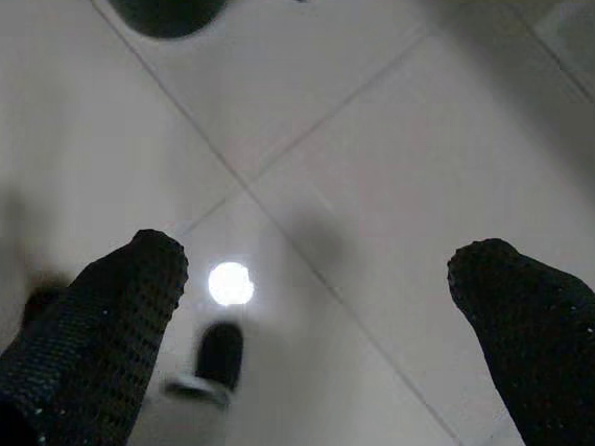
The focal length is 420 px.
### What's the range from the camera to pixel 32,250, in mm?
627

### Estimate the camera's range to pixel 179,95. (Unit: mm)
651

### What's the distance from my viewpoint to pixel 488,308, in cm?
8.8

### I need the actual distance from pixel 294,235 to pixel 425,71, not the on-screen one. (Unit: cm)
34.6

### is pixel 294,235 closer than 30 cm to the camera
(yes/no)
No.

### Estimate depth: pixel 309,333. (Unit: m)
0.646

